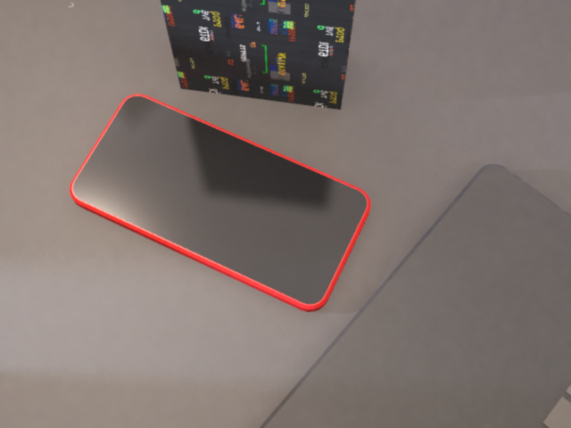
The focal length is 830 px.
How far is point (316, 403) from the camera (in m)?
0.387
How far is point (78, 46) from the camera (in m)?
0.472
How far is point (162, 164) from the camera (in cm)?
43.6
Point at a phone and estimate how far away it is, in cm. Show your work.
Location: (222, 201)
Opposite edges: (97, 140), (347, 257)
Size in the image = √((347 − 97)² + (257 − 140)²) = 276 px
True size ≈ 14.7 cm
Depth = focal length × true size / size in the image = 830 × 14.7 / 276 = 44.2 cm
